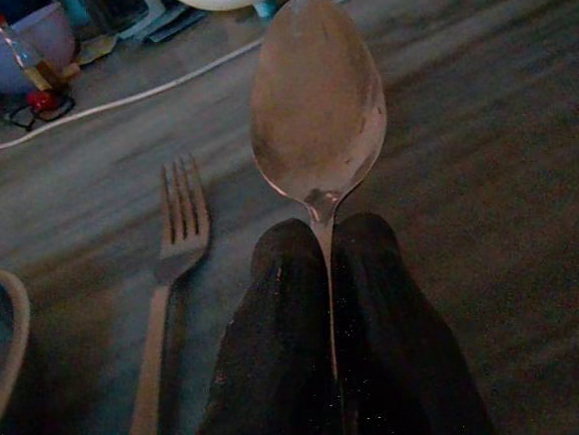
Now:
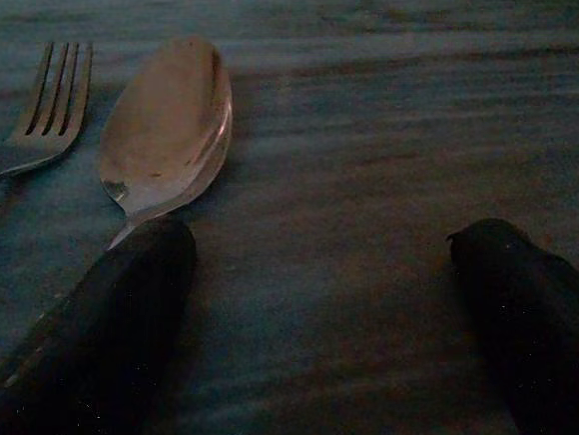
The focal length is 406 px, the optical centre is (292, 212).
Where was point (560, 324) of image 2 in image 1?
on the gripper
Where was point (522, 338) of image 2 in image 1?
on the gripper
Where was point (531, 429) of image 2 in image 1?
on the gripper
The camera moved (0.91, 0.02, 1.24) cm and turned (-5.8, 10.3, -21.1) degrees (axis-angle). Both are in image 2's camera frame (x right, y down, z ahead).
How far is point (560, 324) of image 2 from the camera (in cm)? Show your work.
In image 1: it moves with the camera, so can't triangulate
Estimated depth ≈ 6.4 cm
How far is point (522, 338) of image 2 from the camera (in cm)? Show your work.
In image 1: it moves with the camera, so can't triangulate
Estimated depth ≈ 7.3 cm
